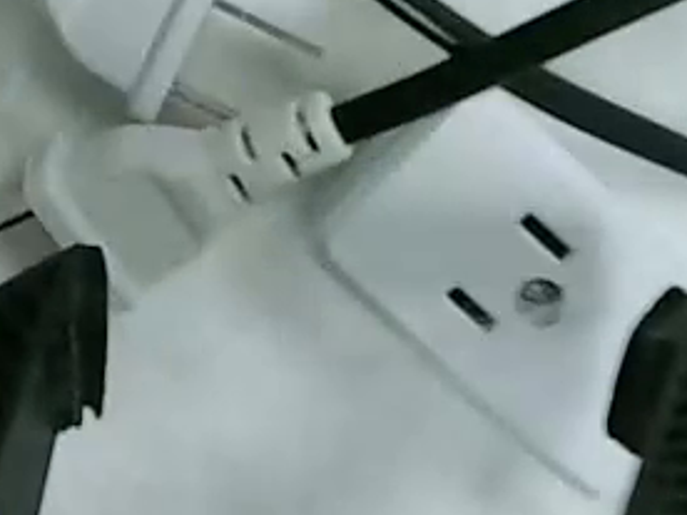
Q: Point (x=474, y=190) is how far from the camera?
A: roughly 133 mm
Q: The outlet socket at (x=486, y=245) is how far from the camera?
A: roughly 134 mm
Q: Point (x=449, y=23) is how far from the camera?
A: roughly 145 mm
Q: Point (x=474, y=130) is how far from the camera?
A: roughly 132 mm
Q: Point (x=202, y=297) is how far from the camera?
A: roughly 157 mm
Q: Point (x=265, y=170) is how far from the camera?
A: roughly 142 mm
